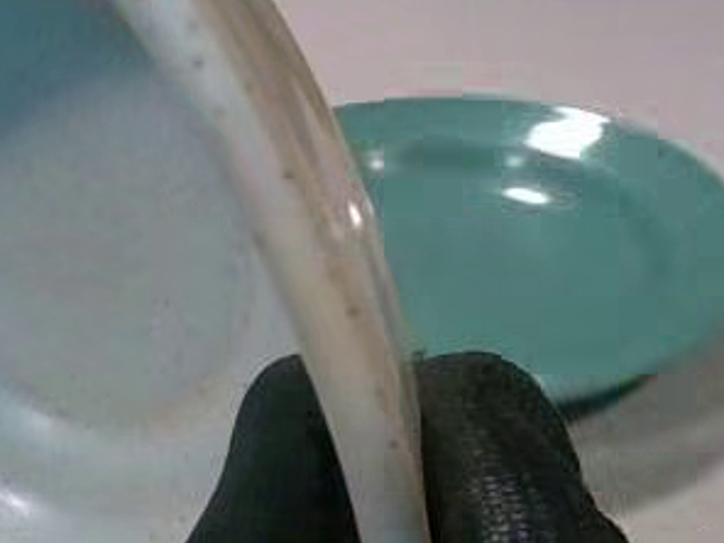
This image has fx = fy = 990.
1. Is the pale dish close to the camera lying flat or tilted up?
It is tilted up.
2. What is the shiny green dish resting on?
It is resting on a light-coloured, plain surface.
3. Give me the range from the camera to the teal plate at 576,240.
37 centimetres.
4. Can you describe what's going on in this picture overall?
A gripper with dark, textured fingertips is at the rim of a pale, whitish-blue dish that is tilted up close to the camera. Behind it, a glossy green-teal plate rests on a light surface. Bright reflections of light show on the plate.
5. Range to the spot at 28,485?
15 centimetres.
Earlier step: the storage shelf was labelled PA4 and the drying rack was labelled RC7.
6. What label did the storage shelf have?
PA4
